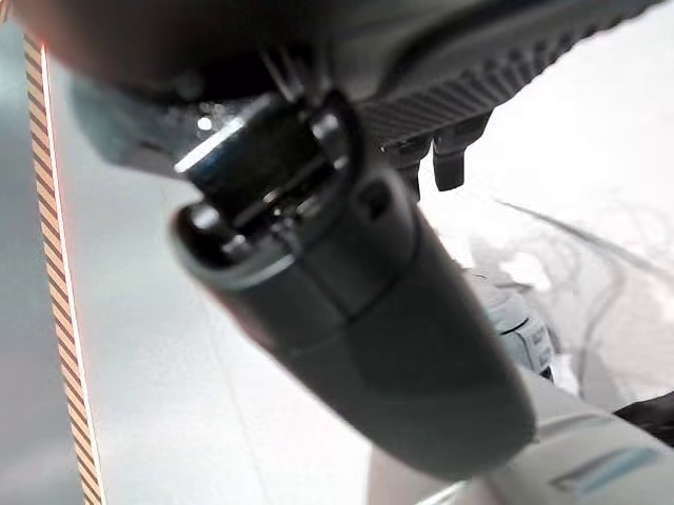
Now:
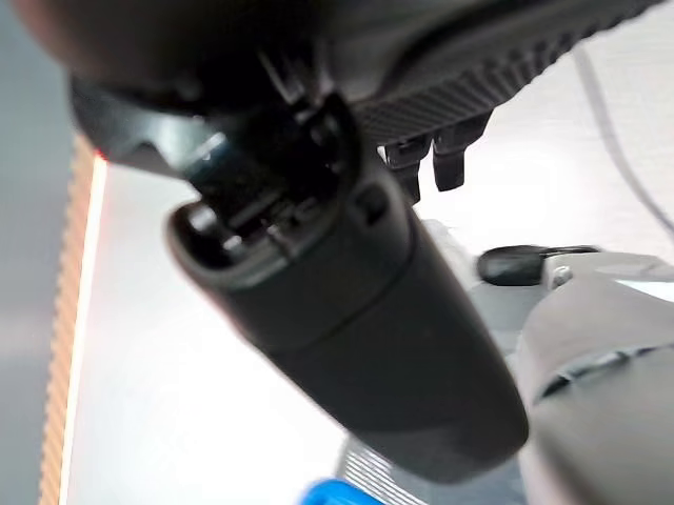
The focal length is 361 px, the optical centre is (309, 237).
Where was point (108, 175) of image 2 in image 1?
hidden
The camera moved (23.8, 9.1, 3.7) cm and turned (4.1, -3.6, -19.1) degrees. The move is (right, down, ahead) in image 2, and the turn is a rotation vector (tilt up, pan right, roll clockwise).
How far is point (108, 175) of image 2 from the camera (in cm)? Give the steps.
Same point in image 1: hidden, so can't triangulate
Depth ~ 57.0 cm
